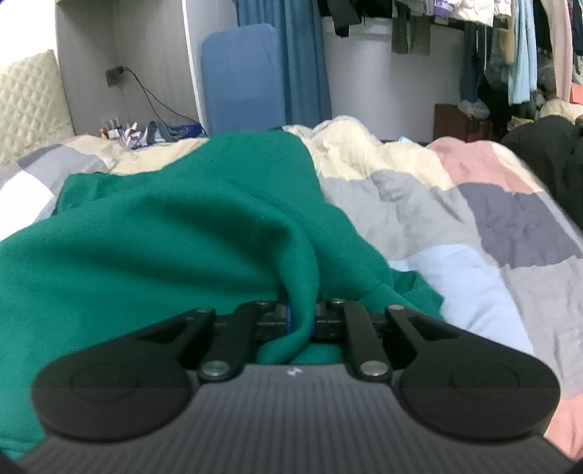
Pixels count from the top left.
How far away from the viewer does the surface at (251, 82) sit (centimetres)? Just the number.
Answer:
108.3
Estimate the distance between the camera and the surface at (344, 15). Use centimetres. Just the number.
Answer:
85.0
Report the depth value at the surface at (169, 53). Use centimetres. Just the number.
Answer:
99.2
